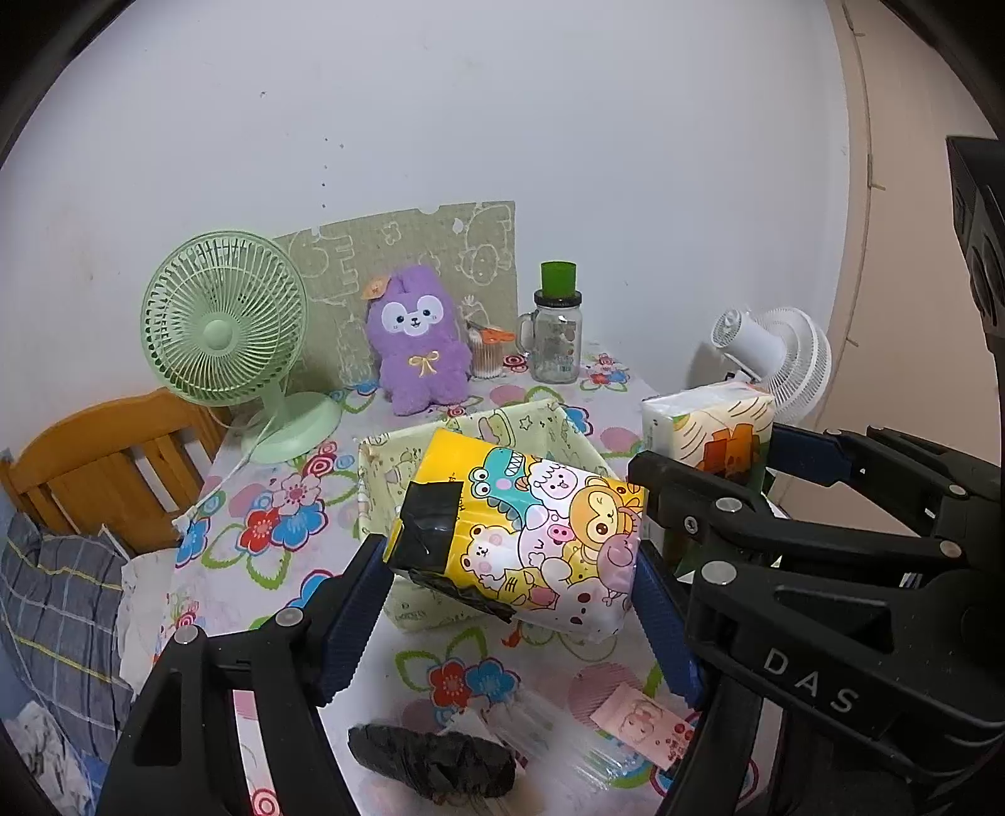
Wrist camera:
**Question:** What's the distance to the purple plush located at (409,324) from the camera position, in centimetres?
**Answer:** approx. 51.9 cm

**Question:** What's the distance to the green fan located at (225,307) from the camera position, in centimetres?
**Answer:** approx. 31.0 cm

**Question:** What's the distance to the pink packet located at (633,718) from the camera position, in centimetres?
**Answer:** approx. 21.0 cm

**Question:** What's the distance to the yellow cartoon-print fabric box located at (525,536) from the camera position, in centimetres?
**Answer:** approx. 10.8 cm

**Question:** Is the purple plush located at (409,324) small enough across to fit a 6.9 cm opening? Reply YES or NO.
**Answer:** NO

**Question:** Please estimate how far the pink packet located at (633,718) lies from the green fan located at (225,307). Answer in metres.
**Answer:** approx. 0.521 m

